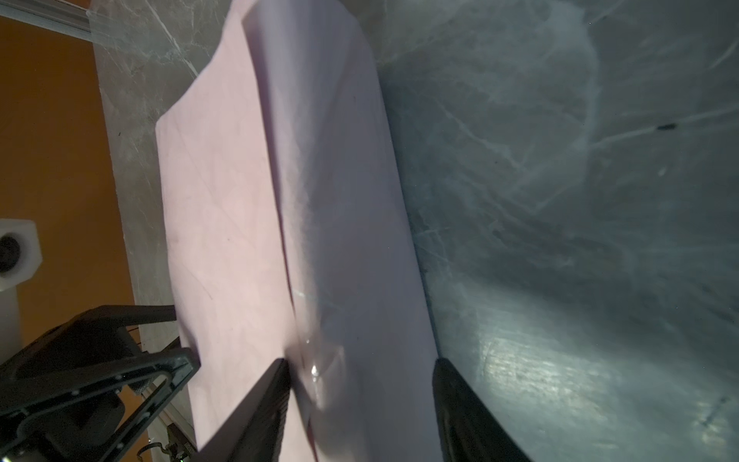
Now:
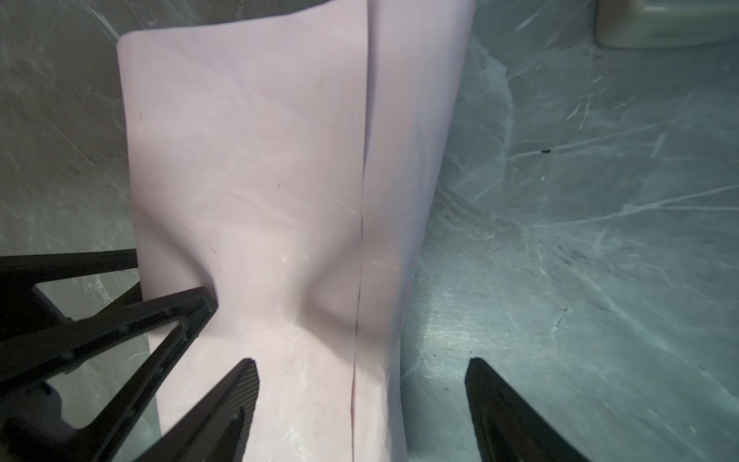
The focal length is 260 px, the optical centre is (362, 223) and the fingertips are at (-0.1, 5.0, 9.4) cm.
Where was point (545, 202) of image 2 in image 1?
[670, 211]
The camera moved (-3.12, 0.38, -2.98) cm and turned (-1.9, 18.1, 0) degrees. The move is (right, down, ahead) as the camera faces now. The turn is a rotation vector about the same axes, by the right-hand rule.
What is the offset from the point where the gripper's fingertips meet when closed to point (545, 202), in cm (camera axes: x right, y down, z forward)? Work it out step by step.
In image 1: (670, 211)
Lens distortion: small
Without the rotation = (670, 211) rotated by (1.9, -18.1, 0) degrees = (523, 206)
Disparity in x = 523 - 545 = -22 px
Pixels from centre = 523 - 362 = 161 px
Depth = (focal length × move right - pixels from centre × move ahead) / disparity = (260 × (-3.12) - 161 × (-2.98)) / (-22) = (-811.2 - (-479.78)) / (-22) = -331.42 / (-22) = 15.1 cm
Right of the camera ≈ 10.8 cm
Down from the camera ≈ -1.1 cm
From the fingertips = (right, down, depth) - fingertips = (10.8, -1.1, 15.1) - (-0.1, 5.0, 9.4) = (10.9, -6.1, 5.7) cm
Between the fingers? no
